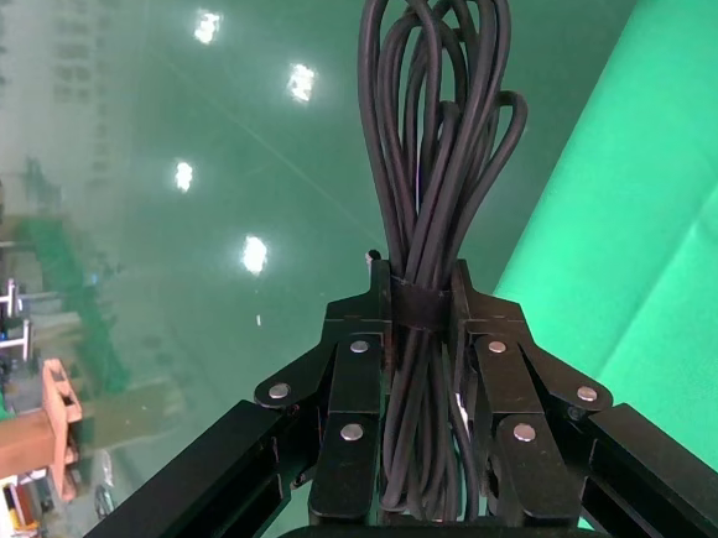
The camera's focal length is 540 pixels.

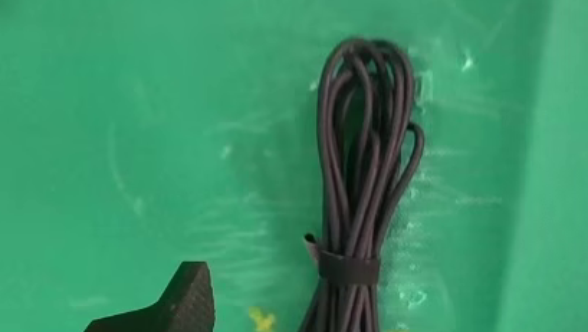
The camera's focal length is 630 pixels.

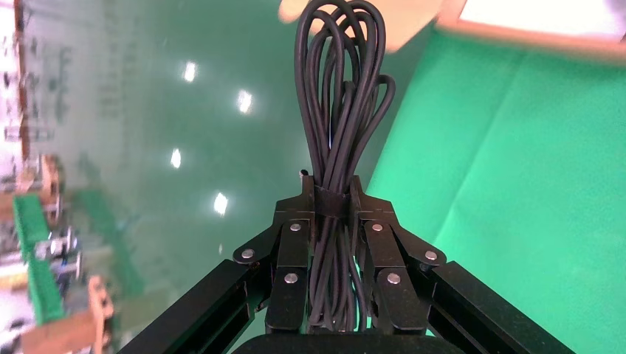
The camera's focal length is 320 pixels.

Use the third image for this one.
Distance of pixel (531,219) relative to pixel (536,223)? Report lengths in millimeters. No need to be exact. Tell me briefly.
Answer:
Looks like 6 millimeters.
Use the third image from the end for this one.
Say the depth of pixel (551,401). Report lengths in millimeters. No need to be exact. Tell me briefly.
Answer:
The camera is 107 millimeters from pixel (551,401).
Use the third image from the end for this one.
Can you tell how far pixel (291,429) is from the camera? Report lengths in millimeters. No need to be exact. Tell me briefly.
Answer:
Roughly 105 millimeters.
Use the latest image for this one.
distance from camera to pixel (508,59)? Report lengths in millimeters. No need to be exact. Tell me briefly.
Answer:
Approximately 331 millimeters.
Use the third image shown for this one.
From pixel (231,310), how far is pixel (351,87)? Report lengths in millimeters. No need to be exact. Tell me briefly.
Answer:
That's roughly 105 millimeters.
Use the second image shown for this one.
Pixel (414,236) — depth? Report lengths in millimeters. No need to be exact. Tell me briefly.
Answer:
Pixel (414,236) sits about 284 millimeters away.
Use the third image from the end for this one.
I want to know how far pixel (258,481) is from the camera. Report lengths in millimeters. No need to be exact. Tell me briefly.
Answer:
I'd say 98 millimeters.
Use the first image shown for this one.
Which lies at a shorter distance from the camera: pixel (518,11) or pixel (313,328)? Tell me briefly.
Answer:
pixel (518,11)
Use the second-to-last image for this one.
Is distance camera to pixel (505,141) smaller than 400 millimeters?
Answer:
yes
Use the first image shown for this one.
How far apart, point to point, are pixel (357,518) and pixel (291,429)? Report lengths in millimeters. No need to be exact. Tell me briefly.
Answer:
I'd say 31 millimeters.
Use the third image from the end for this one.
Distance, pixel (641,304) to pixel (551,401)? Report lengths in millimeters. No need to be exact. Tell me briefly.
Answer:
Just about 347 millimeters.
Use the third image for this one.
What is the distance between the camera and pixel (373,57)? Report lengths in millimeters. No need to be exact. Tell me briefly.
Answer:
Its depth is about 142 millimeters.
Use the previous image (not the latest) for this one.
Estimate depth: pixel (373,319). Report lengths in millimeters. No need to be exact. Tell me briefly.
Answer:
Pixel (373,319) sits about 279 millimeters away.
